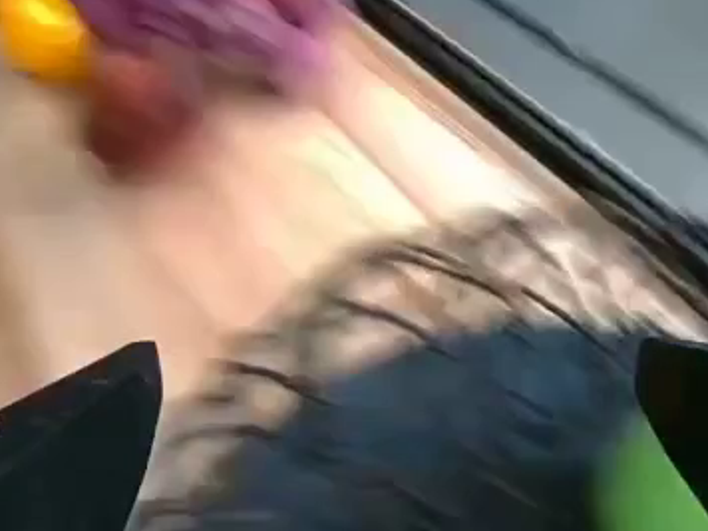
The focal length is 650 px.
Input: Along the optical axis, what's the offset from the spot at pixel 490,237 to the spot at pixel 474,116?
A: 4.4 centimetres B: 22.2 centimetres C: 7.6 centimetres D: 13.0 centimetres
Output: C
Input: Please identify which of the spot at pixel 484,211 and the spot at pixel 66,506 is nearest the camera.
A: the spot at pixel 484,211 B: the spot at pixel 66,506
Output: B
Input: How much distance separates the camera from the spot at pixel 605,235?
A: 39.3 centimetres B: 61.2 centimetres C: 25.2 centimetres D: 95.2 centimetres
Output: A
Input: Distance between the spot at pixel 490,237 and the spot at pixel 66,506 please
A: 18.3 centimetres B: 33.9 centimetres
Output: B
